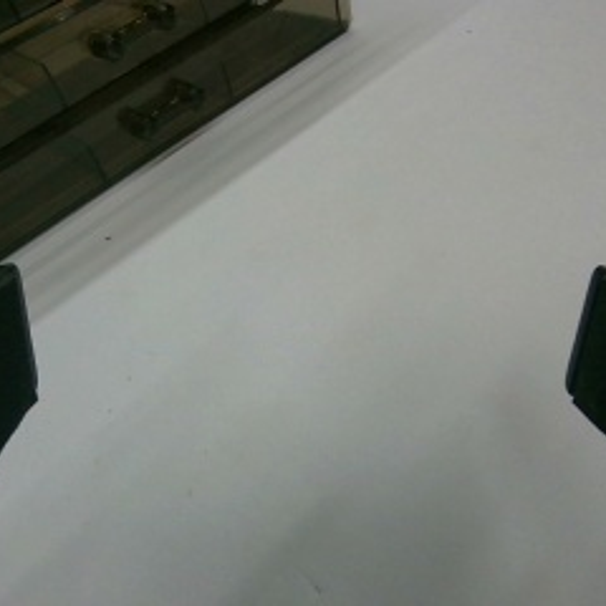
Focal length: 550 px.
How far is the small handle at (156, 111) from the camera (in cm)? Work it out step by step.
True size: about 3.6 cm
Opposite edges: (128, 129), (197, 87)
Size in pixels = sqrt((197 - 128)^2 + (129 - 87)^2) = 81 px
Depth = focal length * true size / size in pixels = 550 * 3.6 / 81 = 24.4 cm
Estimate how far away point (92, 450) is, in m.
0.157
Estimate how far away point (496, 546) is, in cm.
11.2
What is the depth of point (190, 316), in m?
0.181
